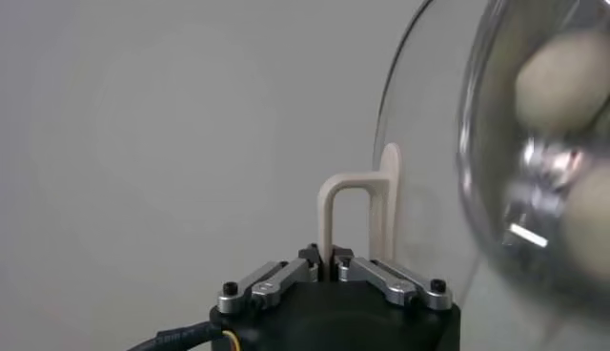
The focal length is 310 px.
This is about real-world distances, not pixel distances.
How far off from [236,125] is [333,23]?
0.235 meters

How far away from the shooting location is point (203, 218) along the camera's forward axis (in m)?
0.605

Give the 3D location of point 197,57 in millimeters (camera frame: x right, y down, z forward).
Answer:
(-185, -202, 522)

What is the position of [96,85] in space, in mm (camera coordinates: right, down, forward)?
(-365, -161, 535)

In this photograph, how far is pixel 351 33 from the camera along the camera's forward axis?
0.511m

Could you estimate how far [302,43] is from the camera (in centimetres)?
51.6

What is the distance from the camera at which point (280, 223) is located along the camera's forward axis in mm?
621

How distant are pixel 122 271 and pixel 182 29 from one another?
1.572 ft

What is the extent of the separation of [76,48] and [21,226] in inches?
14.36

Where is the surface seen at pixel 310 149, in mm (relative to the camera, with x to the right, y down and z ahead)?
(4, -54, 582)

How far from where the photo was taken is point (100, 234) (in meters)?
0.607

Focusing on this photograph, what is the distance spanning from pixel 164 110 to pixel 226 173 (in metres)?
0.153

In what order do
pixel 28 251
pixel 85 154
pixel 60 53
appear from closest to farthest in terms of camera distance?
pixel 60 53 → pixel 85 154 → pixel 28 251

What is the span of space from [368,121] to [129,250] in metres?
0.526

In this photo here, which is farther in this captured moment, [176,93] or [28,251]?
[28,251]

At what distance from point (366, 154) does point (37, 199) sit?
626 mm

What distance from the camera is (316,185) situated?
1.962 ft

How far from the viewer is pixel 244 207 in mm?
602

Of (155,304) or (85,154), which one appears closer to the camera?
(85,154)

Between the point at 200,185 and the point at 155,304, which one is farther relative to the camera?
the point at 155,304

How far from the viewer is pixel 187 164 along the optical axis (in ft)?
1.894

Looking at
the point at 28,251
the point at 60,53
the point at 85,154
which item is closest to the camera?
the point at 60,53

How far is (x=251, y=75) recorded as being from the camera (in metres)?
0.531
